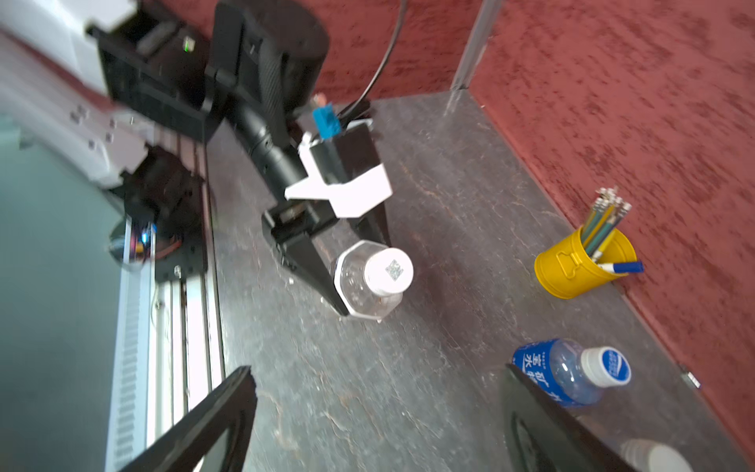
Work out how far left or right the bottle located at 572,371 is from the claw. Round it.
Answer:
right by 20 cm
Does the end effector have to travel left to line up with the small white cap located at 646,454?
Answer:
no
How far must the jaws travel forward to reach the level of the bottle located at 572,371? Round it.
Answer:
about 12 cm
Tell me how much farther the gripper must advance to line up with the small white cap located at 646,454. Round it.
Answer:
about 6 cm
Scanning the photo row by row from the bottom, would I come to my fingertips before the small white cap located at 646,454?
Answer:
no
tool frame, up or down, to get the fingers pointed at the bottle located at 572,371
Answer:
down
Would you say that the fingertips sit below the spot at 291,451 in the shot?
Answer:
no
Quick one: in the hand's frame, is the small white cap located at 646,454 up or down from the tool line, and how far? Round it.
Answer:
down by 16 cm
